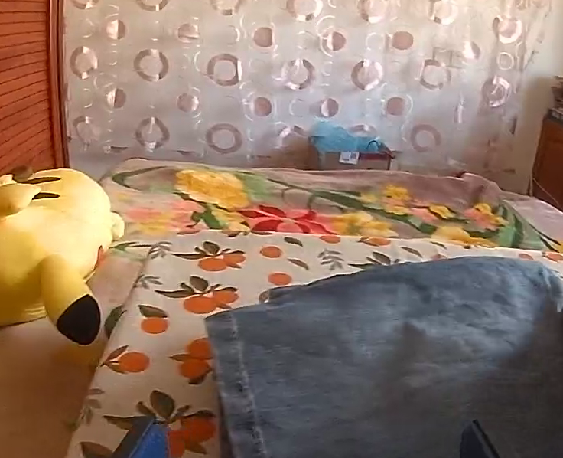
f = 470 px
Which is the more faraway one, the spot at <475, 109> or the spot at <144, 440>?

The spot at <475, 109>

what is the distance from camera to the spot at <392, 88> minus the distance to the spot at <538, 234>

Around 79 centimeters

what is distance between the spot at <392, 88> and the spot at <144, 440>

Around 206 centimeters

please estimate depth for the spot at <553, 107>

Around 198 centimeters

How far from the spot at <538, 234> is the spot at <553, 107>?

Around 117 centimeters

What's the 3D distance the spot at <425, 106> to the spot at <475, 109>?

Around 24 centimeters

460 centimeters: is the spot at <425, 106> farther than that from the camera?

No

